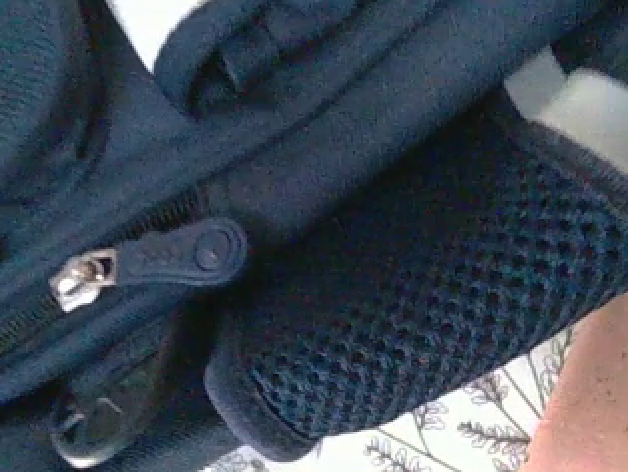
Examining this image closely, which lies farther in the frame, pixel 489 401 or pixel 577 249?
pixel 489 401

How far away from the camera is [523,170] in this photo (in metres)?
0.14

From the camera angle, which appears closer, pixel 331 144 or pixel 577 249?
pixel 577 249

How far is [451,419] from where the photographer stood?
202 mm

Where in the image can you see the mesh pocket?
(433, 303)

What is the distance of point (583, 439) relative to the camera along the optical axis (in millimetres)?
189

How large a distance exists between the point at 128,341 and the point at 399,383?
5.6 centimetres

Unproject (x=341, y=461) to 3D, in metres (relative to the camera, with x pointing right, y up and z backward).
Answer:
(0.007, -0.060, -0.208)

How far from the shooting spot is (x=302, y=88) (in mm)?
155

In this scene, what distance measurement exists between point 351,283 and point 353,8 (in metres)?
0.05

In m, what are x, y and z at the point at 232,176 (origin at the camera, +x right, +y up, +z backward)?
(-0.017, 0.012, -0.159)

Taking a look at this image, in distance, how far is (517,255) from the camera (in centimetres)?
13.3

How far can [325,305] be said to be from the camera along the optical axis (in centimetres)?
14.0

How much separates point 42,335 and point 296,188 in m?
0.06

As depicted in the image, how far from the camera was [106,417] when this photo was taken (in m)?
0.14

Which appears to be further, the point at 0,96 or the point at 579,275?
the point at 0,96

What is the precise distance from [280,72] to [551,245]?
0.208 ft

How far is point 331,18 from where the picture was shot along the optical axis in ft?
0.51
